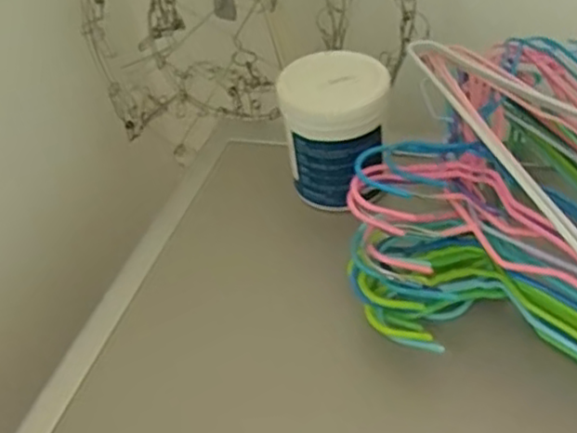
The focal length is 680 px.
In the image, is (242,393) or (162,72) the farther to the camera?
(162,72)

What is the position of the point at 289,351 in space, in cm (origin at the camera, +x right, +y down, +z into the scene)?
(0.1, 12.3, 62.1)

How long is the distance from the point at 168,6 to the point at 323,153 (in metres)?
0.29

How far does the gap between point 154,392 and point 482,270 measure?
11.99 inches

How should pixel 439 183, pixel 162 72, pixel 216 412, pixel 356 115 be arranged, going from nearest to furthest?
pixel 439 183
pixel 356 115
pixel 216 412
pixel 162 72

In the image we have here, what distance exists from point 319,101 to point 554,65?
0.23 m

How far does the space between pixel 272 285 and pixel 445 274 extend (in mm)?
184

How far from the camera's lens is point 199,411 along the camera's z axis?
2.007 feet

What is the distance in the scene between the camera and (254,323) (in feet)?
2.04

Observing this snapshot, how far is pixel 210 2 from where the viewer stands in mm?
721

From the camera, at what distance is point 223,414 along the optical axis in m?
0.61

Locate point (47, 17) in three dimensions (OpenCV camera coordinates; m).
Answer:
(-0.282, -0.234, 0.812)

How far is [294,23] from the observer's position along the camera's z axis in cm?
74.8

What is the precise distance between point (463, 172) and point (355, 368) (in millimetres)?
221

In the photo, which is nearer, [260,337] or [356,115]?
[356,115]

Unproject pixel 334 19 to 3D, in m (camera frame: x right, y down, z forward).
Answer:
(0.050, -0.210, 0.723)

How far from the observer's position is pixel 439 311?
20.11 inches

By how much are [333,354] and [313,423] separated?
0.205 feet

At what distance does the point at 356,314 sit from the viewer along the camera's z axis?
2.047ft

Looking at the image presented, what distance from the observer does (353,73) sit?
1.906 feet

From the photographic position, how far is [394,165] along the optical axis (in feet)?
1.60

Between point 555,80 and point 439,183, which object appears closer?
point 439,183

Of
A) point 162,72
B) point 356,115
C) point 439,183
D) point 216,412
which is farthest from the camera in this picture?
point 162,72
